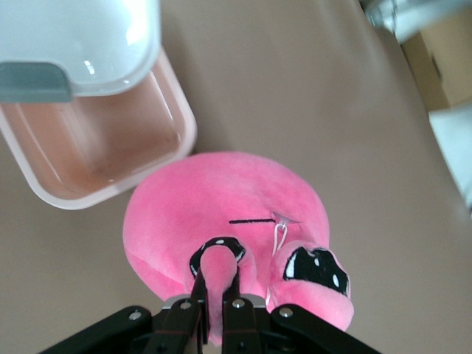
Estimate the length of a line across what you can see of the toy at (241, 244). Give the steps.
Actual span: about 14.9 cm
Edge pixels: (127, 257), (328, 235)
Span in the image = sqrt((328 - 127)^2 + (257 - 235)^2) = 202 px
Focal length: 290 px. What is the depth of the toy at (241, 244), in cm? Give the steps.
Depth = focal length * actual span / span in the image = 290 * 14.9 / 202 = 21.4 cm
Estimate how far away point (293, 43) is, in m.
0.548
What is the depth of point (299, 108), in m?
0.551
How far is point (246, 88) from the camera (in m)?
0.542
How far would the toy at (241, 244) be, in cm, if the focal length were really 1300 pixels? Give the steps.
Depth = focal length * actual span / span in the image = 1300 * 14.9 / 202 = 95.9 cm
